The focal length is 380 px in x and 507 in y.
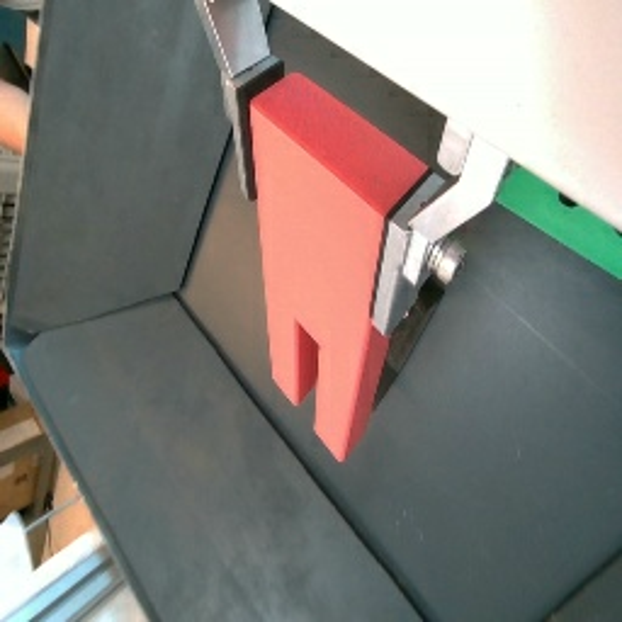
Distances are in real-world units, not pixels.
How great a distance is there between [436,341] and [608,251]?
14.9cm

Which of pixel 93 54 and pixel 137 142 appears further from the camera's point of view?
pixel 137 142

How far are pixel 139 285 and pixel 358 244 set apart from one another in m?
0.477

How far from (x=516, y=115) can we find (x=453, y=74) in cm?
1.3

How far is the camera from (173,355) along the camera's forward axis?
0.517 m

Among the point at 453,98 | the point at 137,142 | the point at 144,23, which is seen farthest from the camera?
the point at 137,142

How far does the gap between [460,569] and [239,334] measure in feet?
1.058

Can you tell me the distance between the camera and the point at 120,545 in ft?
1.446

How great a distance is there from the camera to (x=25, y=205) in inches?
18.20

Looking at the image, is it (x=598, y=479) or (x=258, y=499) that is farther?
(x=258, y=499)

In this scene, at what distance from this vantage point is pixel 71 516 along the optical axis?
1273mm

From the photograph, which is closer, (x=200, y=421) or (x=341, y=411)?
(x=341, y=411)

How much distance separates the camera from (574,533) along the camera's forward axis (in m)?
0.327

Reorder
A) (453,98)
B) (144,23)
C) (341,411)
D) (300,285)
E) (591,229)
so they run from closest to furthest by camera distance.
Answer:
(453,98)
(300,285)
(341,411)
(591,229)
(144,23)

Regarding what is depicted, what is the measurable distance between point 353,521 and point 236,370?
0.205m

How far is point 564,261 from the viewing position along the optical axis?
30.9 centimetres

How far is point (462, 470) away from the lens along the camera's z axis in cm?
37.0

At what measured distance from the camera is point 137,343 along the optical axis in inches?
20.70

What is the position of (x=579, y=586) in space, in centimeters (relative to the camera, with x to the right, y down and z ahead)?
(24.2, 18.2, 33.0)

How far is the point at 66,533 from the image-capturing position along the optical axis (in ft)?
4.269

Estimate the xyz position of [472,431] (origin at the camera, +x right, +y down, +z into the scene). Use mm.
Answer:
(162, 87, 362)

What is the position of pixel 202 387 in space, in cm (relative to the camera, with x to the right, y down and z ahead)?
(-13.3, 7.6, 49.8)

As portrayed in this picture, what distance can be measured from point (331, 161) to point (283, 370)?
134 mm
